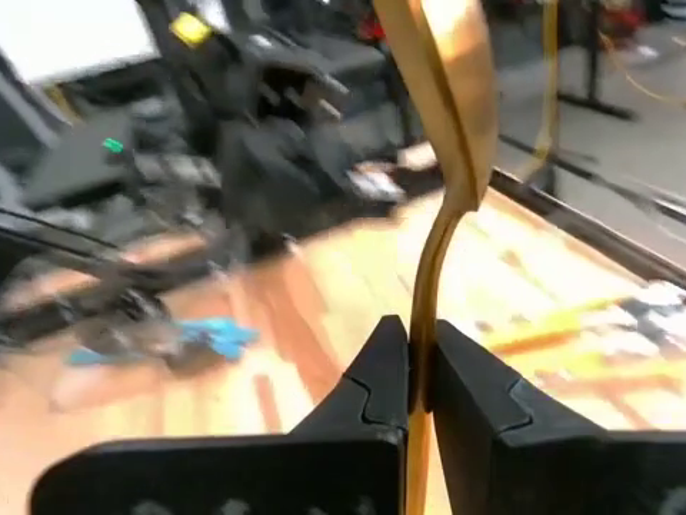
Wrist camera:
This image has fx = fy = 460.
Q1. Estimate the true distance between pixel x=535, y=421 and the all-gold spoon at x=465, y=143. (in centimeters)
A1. 4.6 centimeters

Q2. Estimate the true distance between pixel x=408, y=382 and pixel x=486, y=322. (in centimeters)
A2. 40.6 centimeters

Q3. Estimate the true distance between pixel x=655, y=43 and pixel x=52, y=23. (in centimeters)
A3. 423.5 centimeters

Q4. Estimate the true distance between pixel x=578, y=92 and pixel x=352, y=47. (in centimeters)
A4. 279.0 centimeters

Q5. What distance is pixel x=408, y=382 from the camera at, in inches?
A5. 2.9 inches

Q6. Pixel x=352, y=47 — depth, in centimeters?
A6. 108.3 centimeters

